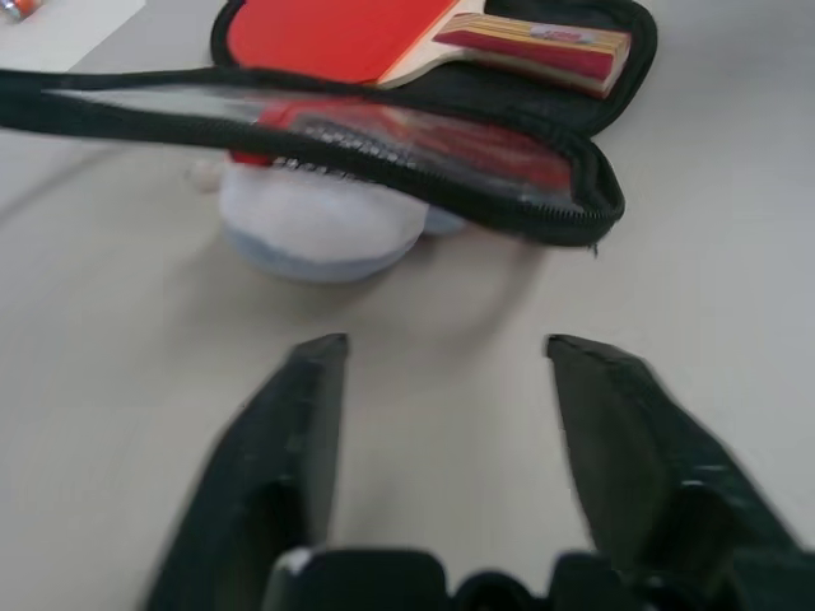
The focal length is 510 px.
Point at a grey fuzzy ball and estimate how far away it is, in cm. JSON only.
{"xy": [318, 229], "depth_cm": 16.1}
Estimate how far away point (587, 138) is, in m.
0.208
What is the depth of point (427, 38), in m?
0.265
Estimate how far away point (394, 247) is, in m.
0.170
